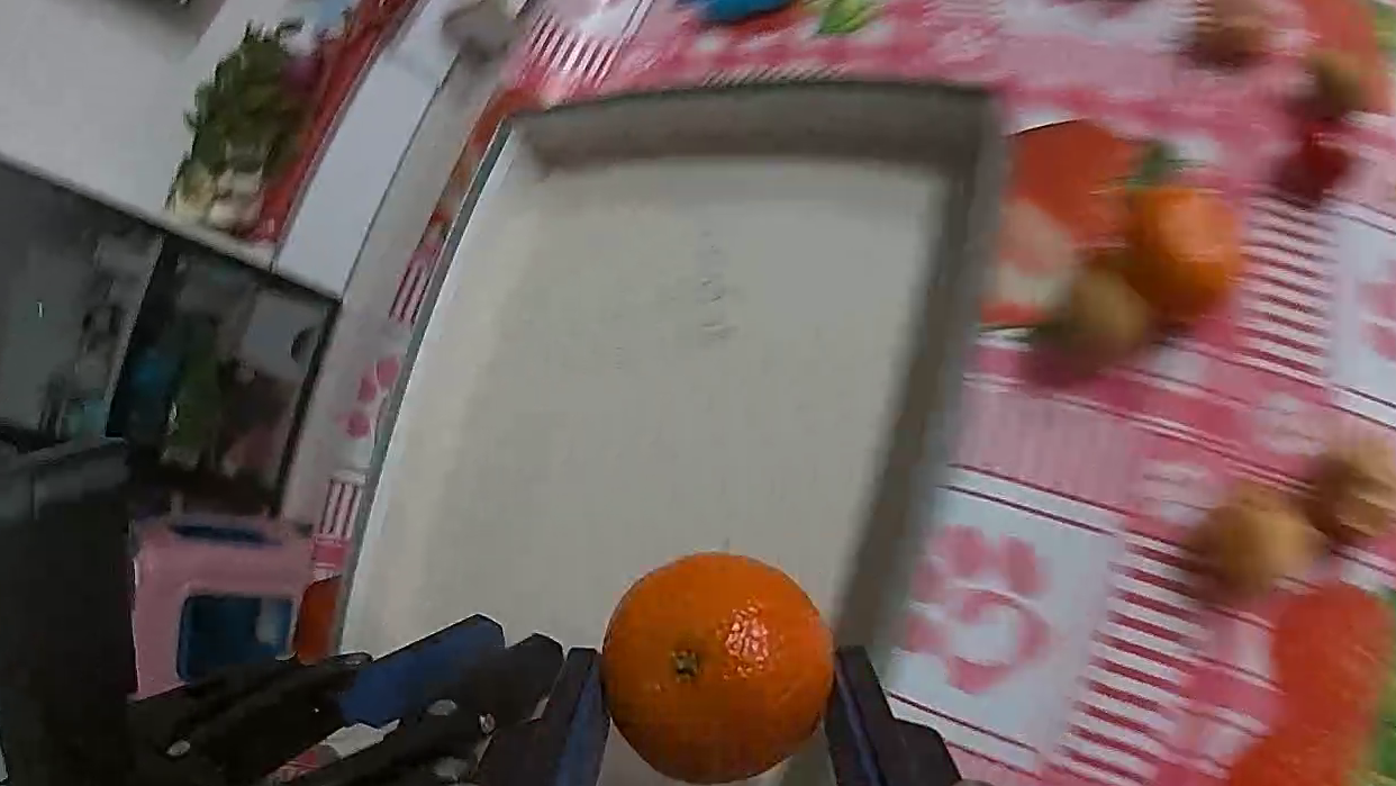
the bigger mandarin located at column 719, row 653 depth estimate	108 mm.
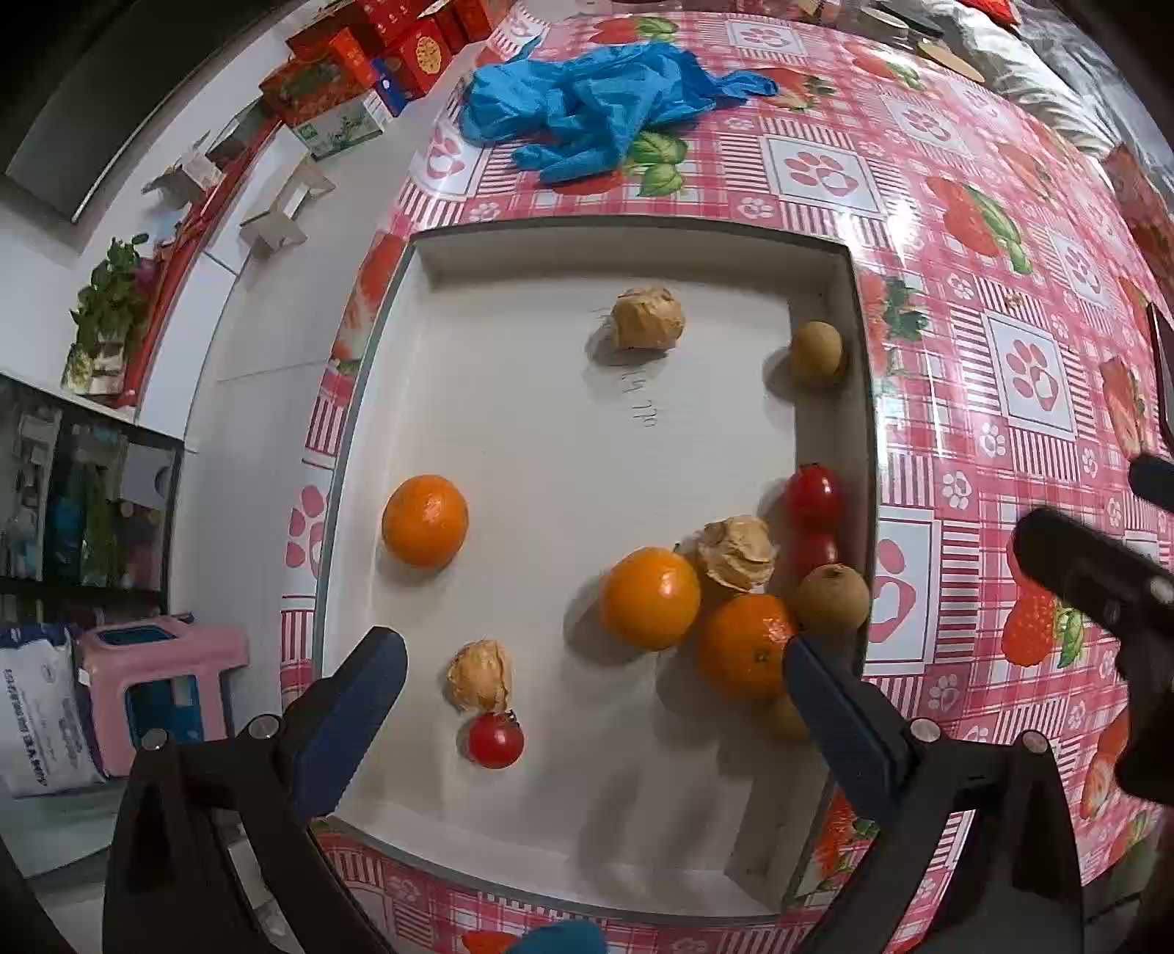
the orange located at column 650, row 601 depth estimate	144 mm.
